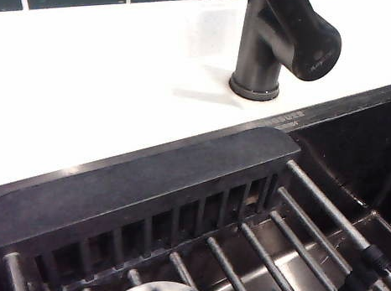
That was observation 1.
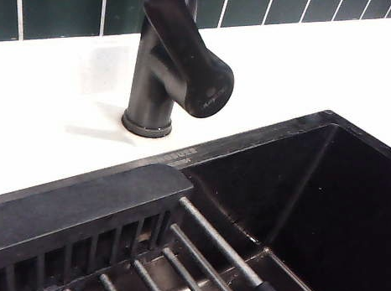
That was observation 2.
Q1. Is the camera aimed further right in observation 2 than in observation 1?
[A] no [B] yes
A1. [B] yes

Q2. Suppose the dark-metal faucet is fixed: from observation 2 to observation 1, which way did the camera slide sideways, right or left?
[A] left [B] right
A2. [A] left

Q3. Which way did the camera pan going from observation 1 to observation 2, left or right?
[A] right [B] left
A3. [A] right

